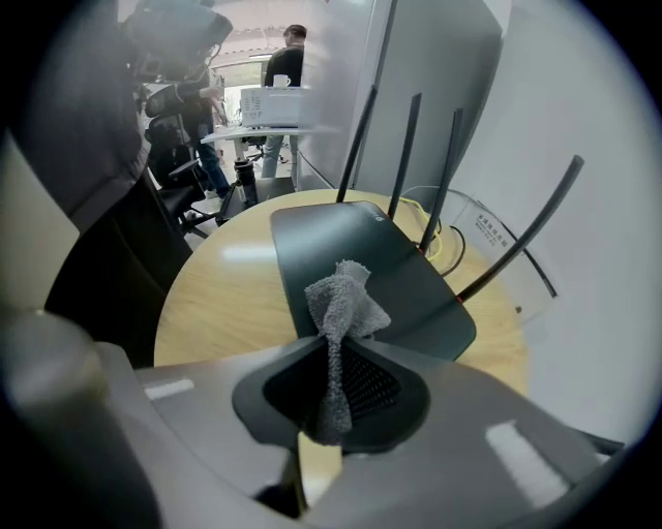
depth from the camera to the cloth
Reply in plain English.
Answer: Roughly 11.4 centimetres.
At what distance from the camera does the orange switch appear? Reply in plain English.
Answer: I don't see any orange switch in this image.
